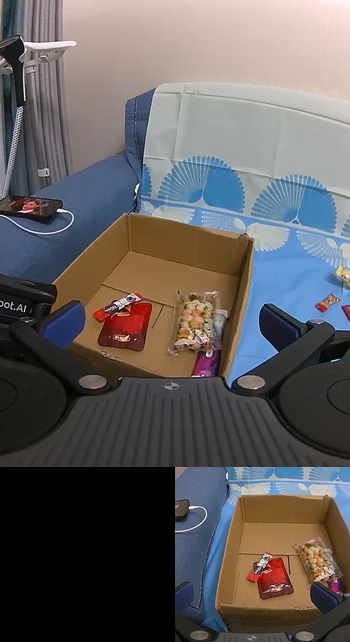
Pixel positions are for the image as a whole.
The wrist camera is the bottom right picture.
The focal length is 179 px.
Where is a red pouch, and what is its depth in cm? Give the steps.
Position in the image: (275, 580)
Edge pixels: (256, 581), (288, 575)
Span in pixels = sqrt((288 - 256)^2 + (581 - 575)^2) = 33 px
True span ≈ 7.6 cm
Distance = focal length * true span / span in pixels = 179 * 7.6 / 33 = 41.2 cm
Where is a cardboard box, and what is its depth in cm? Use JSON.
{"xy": [268, 610], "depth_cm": 27.1}
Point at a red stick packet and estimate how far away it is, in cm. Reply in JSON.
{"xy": [260, 566], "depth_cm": 43.9}
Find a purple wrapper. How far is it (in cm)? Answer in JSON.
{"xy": [336, 585], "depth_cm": 38.0}
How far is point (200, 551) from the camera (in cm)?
43.6
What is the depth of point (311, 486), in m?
0.744
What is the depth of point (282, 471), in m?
0.744
